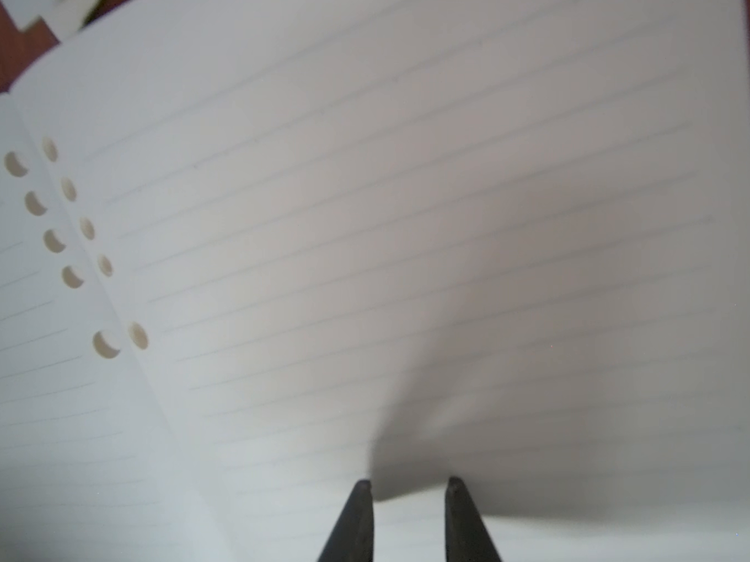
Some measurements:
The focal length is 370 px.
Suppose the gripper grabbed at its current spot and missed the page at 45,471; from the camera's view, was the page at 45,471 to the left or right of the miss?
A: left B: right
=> A
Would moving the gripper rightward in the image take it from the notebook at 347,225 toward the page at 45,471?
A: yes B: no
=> B
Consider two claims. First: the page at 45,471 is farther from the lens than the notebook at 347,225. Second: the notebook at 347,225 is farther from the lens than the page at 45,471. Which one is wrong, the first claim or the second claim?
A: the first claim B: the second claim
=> B
